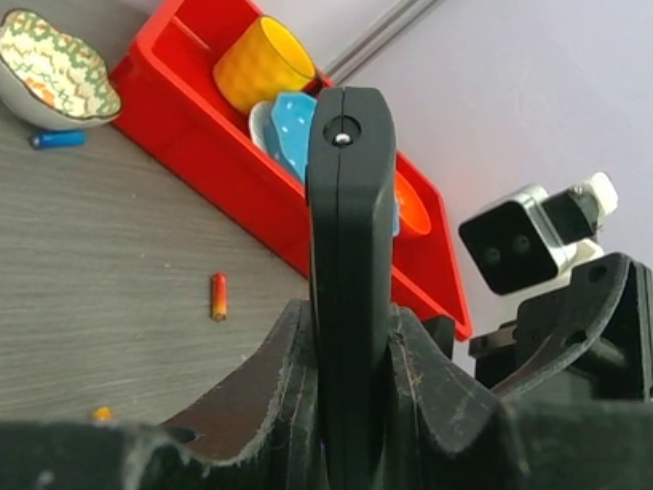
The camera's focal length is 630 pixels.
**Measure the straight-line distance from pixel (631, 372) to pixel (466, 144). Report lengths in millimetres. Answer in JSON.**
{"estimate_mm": 692}

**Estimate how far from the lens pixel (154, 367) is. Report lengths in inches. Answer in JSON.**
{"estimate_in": 16.4}

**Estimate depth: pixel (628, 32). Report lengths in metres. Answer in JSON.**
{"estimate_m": 0.749}

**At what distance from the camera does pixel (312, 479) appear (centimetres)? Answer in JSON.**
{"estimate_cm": 9.4}

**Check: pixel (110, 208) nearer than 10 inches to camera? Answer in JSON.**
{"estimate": false}

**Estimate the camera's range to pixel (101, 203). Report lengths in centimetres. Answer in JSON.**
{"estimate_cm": 46.8}

